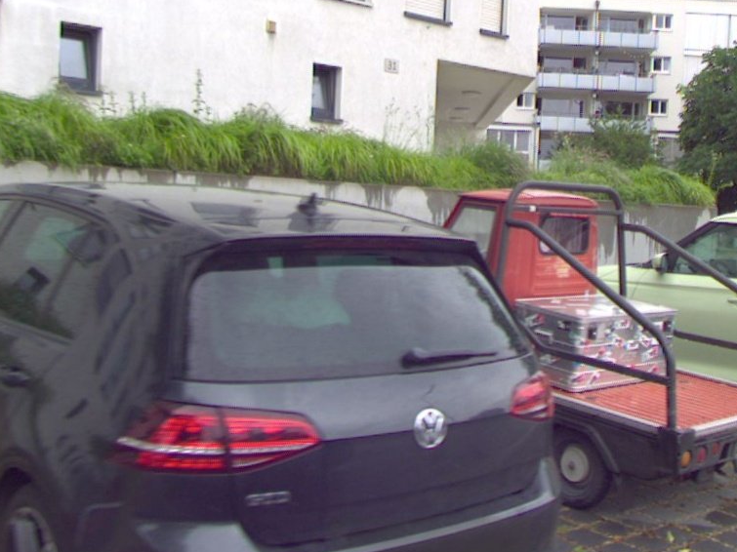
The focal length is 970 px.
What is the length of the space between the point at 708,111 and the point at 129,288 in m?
47.2

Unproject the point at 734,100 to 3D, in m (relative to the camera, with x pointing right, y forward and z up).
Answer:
(17.23, 44.56, 7.92)

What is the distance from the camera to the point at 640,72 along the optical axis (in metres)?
65.2

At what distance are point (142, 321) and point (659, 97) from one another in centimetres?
6532

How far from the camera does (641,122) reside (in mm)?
59346

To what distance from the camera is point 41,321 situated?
10.2 ft

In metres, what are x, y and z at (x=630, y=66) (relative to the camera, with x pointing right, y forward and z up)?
(17.10, 62.08, 13.13)

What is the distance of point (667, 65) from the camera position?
63.5 metres

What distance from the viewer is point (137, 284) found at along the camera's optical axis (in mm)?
2756

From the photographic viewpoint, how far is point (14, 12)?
39.6 ft

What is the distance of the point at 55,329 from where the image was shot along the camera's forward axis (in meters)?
2.96

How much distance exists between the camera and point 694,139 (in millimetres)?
50892

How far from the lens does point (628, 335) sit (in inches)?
202

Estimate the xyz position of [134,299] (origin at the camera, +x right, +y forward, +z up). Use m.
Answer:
(-0.64, 2.69, -0.06)
